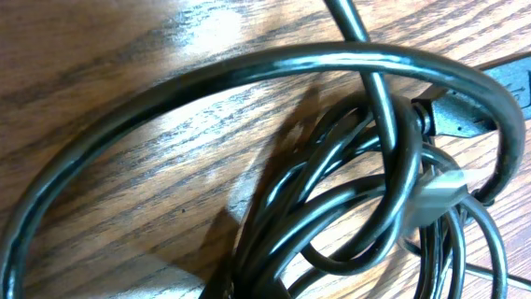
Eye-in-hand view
Seen from the gripper's frame, the fingertips reach the small connector located at (458,115) by moving 52 millimetres to the right, 52 millimetres up and 1 millimetre forward.
